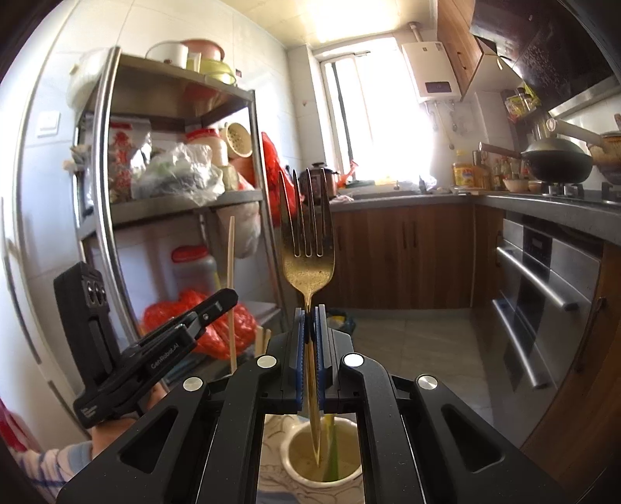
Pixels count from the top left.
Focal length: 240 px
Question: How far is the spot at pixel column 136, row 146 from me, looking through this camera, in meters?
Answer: The camera is separated from the spot at pixel column 136, row 146 by 0.48 m.

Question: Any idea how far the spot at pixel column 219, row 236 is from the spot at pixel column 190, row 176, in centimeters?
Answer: As the crow flies, the spot at pixel column 219, row 236 to the spot at pixel column 190, row 176 is 58 cm.

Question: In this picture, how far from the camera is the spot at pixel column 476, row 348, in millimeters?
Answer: Relative to the camera, the spot at pixel column 476, row 348 sits at a depth of 987 mm.

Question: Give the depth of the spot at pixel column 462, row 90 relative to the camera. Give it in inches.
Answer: Along the camera's viewing axis, the spot at pixel column 462, row 90 is 46 in out.

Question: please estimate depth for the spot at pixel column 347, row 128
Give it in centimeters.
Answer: Looking through the camera, the spot at pixel column 347, row 128 is about 189 cm away.

